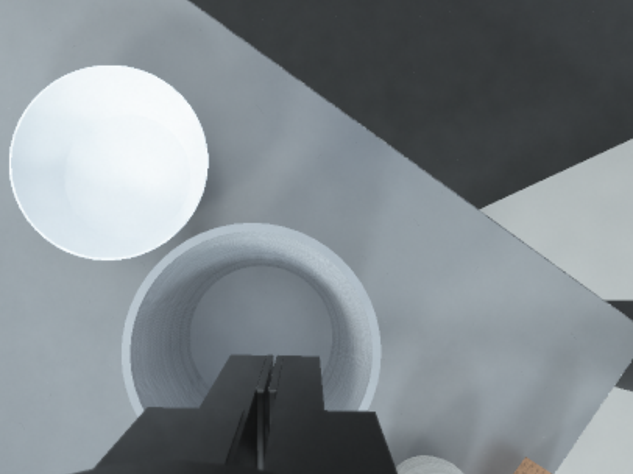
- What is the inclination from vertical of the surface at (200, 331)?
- 89°
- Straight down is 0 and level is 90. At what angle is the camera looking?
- 9°
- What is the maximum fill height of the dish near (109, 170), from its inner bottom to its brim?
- 3.8 cm
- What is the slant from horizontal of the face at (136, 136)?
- 0°
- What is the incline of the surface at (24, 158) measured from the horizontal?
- 68°
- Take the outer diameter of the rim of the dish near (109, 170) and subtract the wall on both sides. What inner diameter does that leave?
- 13.6 cm
